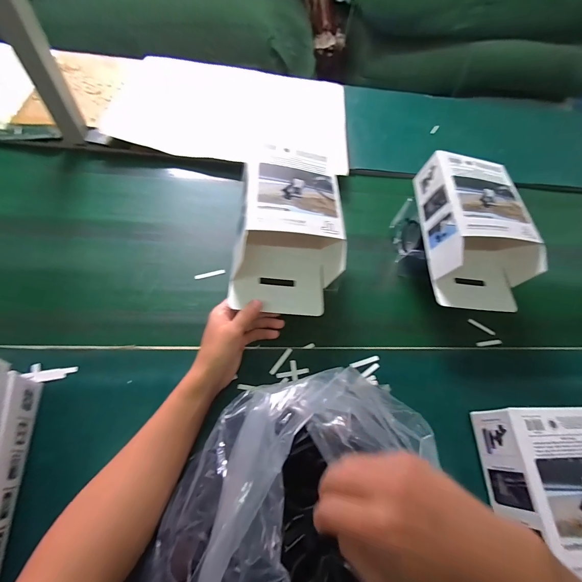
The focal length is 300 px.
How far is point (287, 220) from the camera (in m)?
0.39
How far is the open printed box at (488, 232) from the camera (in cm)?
49.5
